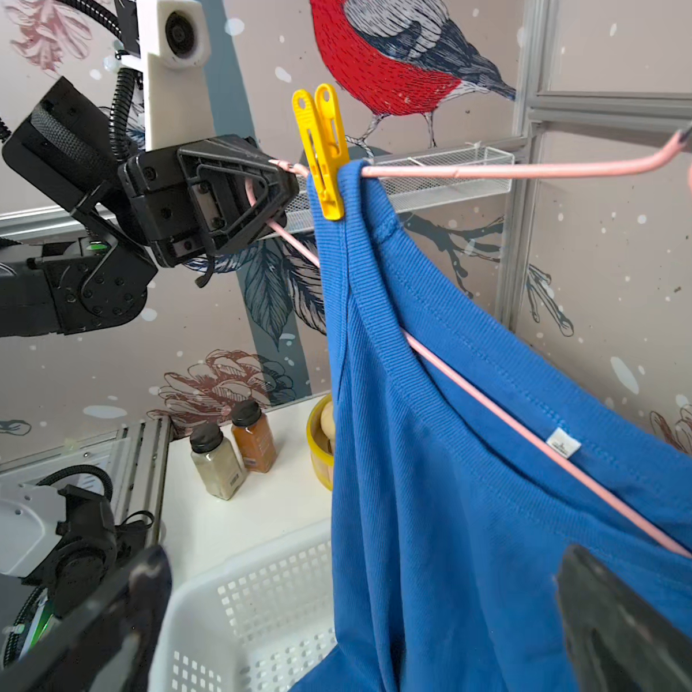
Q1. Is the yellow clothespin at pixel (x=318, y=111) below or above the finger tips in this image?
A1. above

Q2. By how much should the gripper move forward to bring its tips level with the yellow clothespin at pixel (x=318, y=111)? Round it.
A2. ~6 in

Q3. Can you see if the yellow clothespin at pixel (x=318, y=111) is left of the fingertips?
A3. yep

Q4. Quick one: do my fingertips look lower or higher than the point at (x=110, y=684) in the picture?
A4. higher

